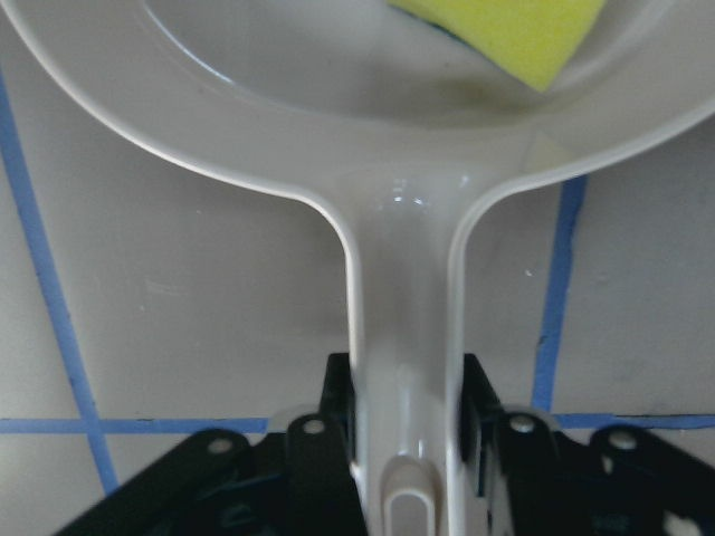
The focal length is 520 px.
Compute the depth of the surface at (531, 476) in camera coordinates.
9.1 cm
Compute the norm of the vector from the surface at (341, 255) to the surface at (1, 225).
15.3 cm
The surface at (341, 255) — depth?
23.8 cm
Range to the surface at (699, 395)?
26.7 cm
